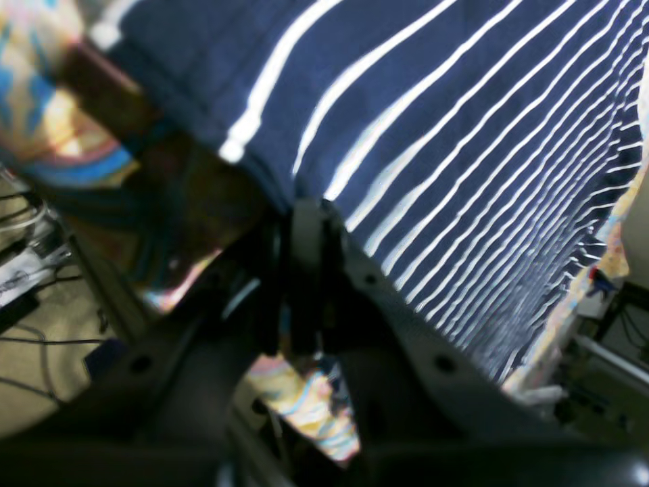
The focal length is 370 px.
quick check: the point at x=507, y=432 or the point at x=53, y=375 closer to cam?
Answer: Weighing the point at x=507, y=432 against the point at x=53, y=375 for camera distance, the nearer is the point at x=507, y=432.
Estimate the true distance between the point at x=449, y=416 and the point at x=639, y=192.
Answer: The point at x=449, y=416 and the point at x=639, y=192 sit about 110.9 centimeters from each other.
Distance of the point at x=67, y=385 from the lens?
Answer: Seen from the camera, the point at x=67, y=385 lies at a depth of 84.6 centimeters.
What's the distance to the point at x=639, y=192 from the camera position?
Answer: The point at x=639, y=192 has a depth from the camera of 89.3 centimeters.
How far from the camera would you say the point at x=449, y=416 is?
Answer: The point at x=449, y=416 appears at a camera distance of 5.4 centimeters.
Tell me the distance from the viewpoint to the point at x=190, y=329.
Answer: In this image, the depth of the point at x=190, y=329 is roughly 7.1 centimeters.
From the camera, how far is the point at x=180, y=393?
Answer: The camera is separated from the point at x=180, y=393 by 6.1 centimeters.
